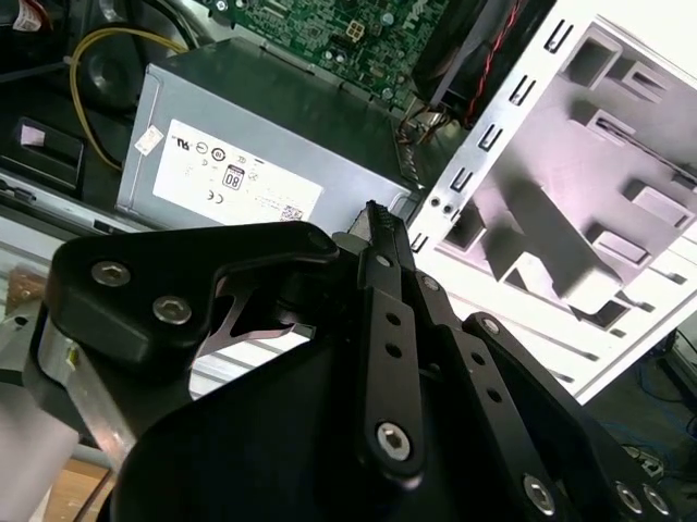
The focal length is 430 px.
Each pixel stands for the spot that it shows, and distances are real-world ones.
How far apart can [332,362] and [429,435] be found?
0.076 feet

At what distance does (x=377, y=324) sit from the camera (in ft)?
0.298

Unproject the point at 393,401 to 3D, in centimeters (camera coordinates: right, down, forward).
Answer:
(0.8, 2.4, 7.2)

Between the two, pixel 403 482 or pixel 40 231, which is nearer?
pixel 403 482

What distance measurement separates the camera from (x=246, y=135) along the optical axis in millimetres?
203

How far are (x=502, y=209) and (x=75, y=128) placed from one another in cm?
34.2

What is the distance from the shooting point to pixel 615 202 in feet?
1.220

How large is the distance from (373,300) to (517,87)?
12.5 cm

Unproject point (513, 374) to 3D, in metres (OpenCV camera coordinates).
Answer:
(0.041, 0.029, 0.107)

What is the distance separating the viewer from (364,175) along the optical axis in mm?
211

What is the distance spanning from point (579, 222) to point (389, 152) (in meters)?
0.230

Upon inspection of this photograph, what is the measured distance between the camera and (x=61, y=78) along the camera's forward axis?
0.325 metres

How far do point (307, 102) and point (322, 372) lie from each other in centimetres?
20.7

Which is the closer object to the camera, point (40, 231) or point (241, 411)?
point (241, 411)

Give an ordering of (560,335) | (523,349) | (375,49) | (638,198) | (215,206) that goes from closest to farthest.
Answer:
1. (523,349)
2. (215,206)
3. (375,49)
4. (638,198)
5. (560,335)

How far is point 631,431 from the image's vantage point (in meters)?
1.707

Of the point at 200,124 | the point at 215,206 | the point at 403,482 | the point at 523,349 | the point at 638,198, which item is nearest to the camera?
the point at 403,482

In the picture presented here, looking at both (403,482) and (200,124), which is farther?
(200,124)

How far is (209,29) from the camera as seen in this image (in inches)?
12.38

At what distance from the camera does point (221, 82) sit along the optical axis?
0.697ft

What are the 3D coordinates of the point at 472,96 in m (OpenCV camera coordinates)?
(0.055, -0.071, 0.189)

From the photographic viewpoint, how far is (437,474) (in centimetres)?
7.2

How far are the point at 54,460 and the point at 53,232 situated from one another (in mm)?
288
